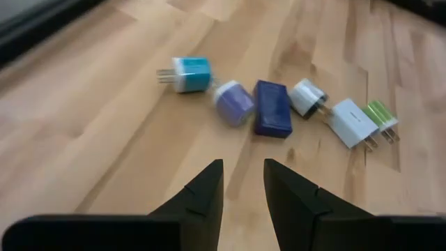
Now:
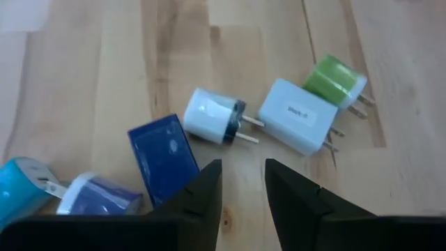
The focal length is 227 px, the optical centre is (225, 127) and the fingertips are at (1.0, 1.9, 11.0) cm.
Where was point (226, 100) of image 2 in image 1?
[318, 91]
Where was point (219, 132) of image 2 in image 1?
[305, 108]
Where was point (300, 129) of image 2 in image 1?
[354, 125]
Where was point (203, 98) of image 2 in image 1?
[306, 85]
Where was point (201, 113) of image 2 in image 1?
[303, 90]
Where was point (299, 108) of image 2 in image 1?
[356, 115]
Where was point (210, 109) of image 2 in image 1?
[306, 92]
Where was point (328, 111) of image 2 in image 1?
[372, 125]
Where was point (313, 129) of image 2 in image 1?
[362, 128]
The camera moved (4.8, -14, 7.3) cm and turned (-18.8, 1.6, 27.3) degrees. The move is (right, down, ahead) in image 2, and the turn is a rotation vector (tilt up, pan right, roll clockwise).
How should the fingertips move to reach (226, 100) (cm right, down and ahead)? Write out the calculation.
In image 1: (318, 91)
Lens distortion: small
With the camera's turn undone = (318, 91) rotated by (18.8, -1.6, -27.3) degrees = (275, -34)
Disparity in y = -34 - 100 = -134 px
Pixels from centre = -34 - 127 = -161 px
Depth = (focal length · move down - pixels from centre · move ahead) / disparity = (227 · (-14) - (-161) · 7.3) / (-134) = (-3178 - (-1175.3)) / (-134) = -2002.7 / (-134) = 14.9 cm
Right of the camera = (x - centre x) · depth / focal length = (226 - 225) · 14.9 / 227 = 0.1 cm
Down from the camera = (y - centre y) · depth / focal length = (100 - 127) · 14.9 / 227 = -1.8 cm
Offset = (right, down, depth) - fingertips = (0.1, -1.8, 14.9) - (1.0, 1.9, 11.0) = (-0.9, -3.7, 3.9) cm
Would the fingertips close on that exact spot? no
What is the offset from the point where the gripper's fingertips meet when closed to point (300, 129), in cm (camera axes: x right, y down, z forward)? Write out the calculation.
In image 1: (354, 125)
Lens distortion: small
With the camera's turn undone = (354, 125) rotated by (18.8, -1.6, -27.3) degrees = (324, -14)
Disparity in y = -14 - 129 = -143 px
Pixels from centre = -14 - 127 = -141 px
Depth = (focal length · move down - pixels from centre · move ahead) / disparity = (227 · (-14) - (-141) · 7.3) / (-143) = (-3178 - (-1029.3)) / (-143) = -2148.7 / (-143) = 15.0 cm
Right of the camera = (x - centre x) · depth / focal length = (300 - 225) · 15.0 / 227 = 5.0 cm
Down from the camera = (y - centre y) · depth / focal length = (129 - 127) · 15.0 / 227 = 0.1 cm
Offset = (right, down, depth) - fingertips = (5.0, 0.1, 15.0) - (1.0, 1.9, 11.0) = (4.0, -1.8, 4.0) cm
Would the fingertips close on that exact spot? no
